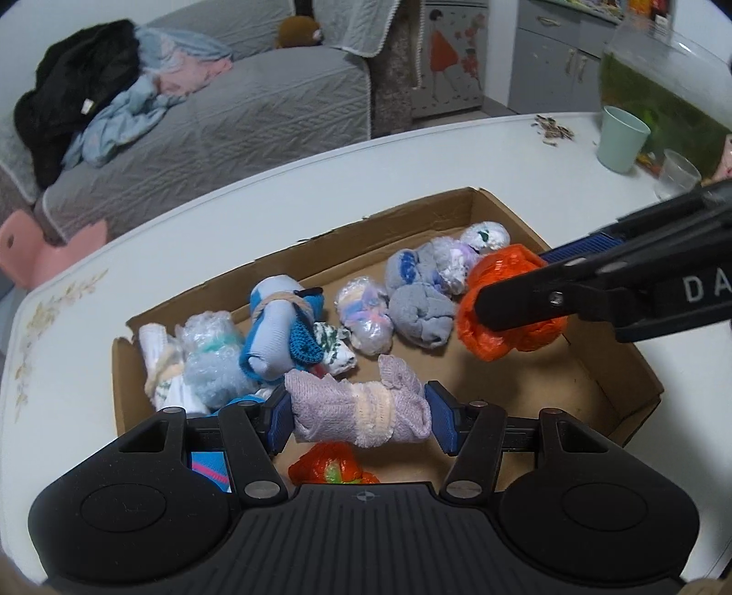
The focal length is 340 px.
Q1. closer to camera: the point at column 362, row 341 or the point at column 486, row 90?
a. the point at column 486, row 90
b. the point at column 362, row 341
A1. b. the point at column 362, row 341

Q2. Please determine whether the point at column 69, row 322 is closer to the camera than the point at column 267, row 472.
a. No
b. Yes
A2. a. No

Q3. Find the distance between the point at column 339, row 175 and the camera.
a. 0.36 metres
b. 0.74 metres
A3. a. 0.36 metres

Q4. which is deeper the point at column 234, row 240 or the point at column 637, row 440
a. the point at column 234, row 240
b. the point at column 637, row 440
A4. a. the point at column 234, row 240

